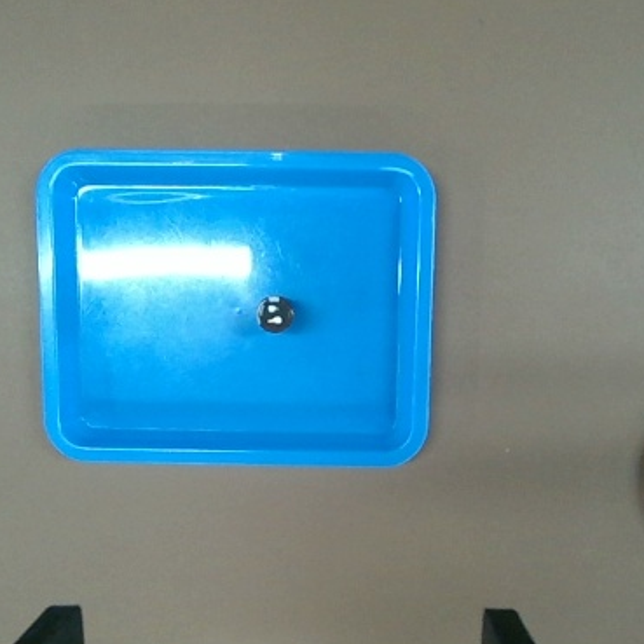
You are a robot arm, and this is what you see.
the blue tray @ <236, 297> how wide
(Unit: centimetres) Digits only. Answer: 33.3
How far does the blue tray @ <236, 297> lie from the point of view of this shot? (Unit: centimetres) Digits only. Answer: 59.7
